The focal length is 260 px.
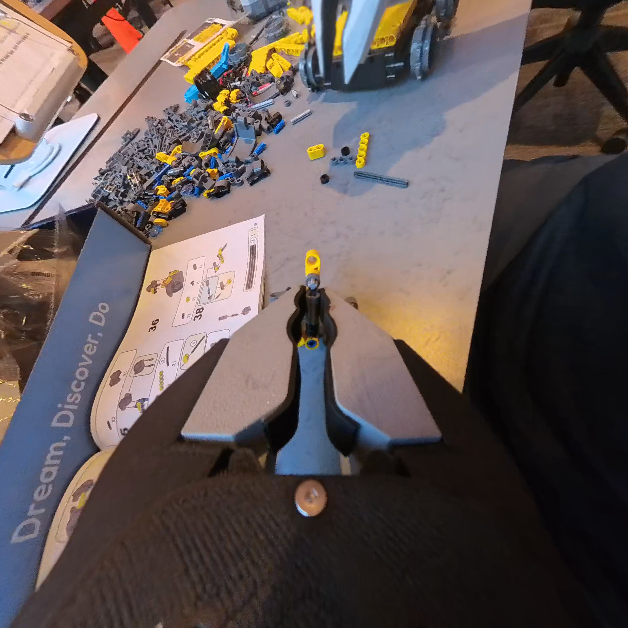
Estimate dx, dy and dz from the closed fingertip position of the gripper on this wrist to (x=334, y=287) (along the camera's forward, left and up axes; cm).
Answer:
(3.4, -1.5, 0.4)

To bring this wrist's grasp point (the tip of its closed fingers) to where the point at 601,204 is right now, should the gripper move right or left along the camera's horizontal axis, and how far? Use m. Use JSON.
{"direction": "right", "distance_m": 0.156}

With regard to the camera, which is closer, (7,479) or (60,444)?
(7,479)

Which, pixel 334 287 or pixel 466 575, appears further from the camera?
pixel 334 287

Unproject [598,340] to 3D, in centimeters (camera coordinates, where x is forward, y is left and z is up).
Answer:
(11.8, -12.7, -1.2)

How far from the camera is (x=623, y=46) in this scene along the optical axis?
828 millimetres

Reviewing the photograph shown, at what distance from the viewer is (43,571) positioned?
0.476ft

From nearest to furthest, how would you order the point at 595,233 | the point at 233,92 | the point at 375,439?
the point at 375,439
the point at 595,233
the point at 233,92

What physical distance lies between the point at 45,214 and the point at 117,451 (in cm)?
50.5

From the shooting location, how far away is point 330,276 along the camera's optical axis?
0.627ft

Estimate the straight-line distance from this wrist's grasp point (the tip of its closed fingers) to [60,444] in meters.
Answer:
0.188

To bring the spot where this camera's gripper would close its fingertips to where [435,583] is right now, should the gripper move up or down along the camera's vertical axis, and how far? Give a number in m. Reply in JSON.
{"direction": "down", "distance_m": 0.056}

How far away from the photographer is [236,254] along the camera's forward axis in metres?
0.228

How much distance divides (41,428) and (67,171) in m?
0.464

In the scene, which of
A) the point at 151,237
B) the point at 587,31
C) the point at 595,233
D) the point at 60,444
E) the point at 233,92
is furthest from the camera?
the point at 587,31

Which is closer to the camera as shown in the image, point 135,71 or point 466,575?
point 466,575

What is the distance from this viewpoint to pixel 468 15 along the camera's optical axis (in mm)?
263

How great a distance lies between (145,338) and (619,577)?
0.310m

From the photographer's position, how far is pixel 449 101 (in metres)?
0.224

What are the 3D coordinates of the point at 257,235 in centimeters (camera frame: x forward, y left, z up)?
(22.9, 4.9, 6.8)

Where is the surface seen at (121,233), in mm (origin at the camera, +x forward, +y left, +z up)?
(240, 175, 73)

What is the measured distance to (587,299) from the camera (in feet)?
0.415

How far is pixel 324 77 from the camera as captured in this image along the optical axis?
0.682ft

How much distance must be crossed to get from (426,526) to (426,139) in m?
0.257

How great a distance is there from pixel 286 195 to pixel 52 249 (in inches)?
7.38

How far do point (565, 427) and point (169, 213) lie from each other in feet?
1.153

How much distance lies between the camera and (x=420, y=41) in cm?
21.6
